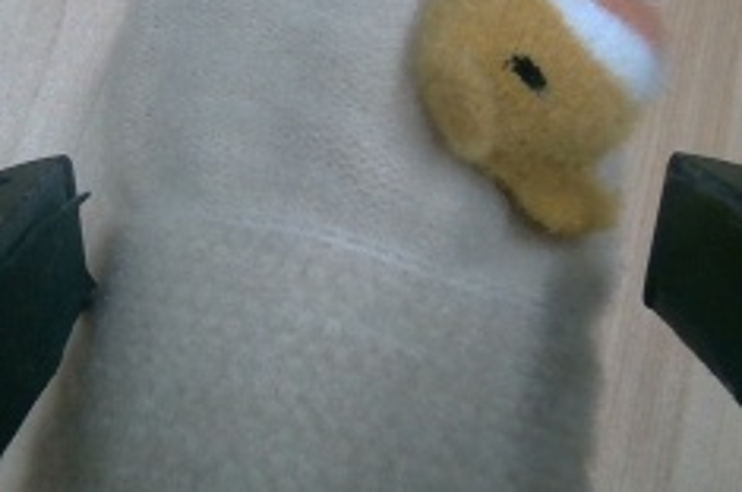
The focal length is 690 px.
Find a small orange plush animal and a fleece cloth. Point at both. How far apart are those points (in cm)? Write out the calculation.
Small orange plush animal: pixel (538, 29), depth ≈ 8.8 cm
Fleece cloth: pixel (320, 424), depth ≈ 8.3 cm
Difference in the image plane ≈ 5.6 cm
Depth difference = 8.8 - 8.3 = 0.5 cm
Distance = sqrt(difference in the image plane^2 + depth difference^2) = sqrt(5.6^2 + 0.5^2) = 5.6 cm
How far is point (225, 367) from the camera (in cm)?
8.6
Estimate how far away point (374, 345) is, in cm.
8.6
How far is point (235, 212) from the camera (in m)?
0.09
